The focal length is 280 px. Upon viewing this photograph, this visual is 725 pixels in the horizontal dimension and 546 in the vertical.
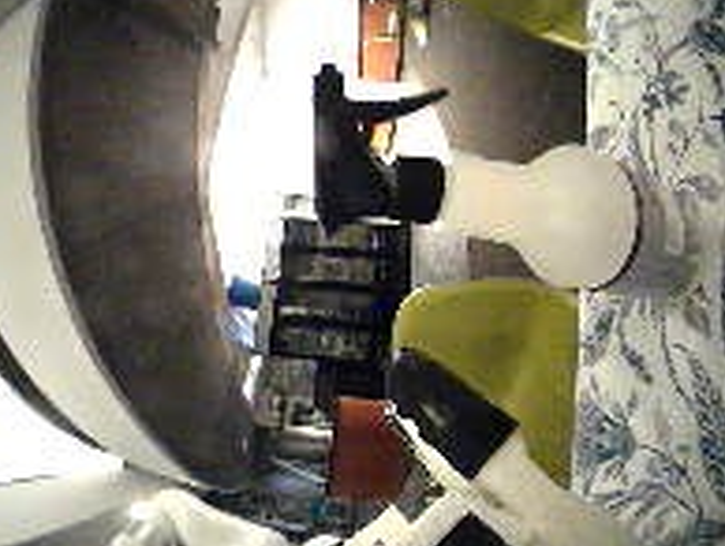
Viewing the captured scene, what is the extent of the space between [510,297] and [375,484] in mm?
2877

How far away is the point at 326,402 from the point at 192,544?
3.64m

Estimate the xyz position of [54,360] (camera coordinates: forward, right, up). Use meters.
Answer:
(1.238, -2.220, -0.597)

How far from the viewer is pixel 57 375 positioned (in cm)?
134.1

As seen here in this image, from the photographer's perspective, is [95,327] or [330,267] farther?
[330,267]

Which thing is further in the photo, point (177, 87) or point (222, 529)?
point (177, 87)

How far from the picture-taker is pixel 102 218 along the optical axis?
49.20 inches

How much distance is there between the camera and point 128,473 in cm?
311.2

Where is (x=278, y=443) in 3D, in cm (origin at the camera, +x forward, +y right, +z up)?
(489.4, -157.5, -339.2)

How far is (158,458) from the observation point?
6.781ft

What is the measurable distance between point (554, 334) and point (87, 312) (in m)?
2.17

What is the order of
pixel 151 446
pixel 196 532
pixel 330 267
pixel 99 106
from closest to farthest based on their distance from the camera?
pixel 196 532 → pixel 99 106 → pixel 151 446 → pixel 330 267

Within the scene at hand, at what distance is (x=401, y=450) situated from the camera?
8.650 ft

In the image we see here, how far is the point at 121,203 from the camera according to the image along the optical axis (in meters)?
1.40

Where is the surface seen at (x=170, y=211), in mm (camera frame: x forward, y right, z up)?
(1963, -1526, 542)

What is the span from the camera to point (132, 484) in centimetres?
300.4

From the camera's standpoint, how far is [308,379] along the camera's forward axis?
160.28 inches

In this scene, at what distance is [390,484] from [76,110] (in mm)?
4047

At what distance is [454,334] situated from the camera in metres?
0.79

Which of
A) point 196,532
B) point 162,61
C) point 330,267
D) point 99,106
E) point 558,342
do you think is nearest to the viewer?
point 196,532

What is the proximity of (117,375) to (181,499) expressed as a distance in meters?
1.83

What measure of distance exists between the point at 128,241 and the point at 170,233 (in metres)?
0.50

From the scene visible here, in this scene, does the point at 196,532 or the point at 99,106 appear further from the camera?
the point at 99,106
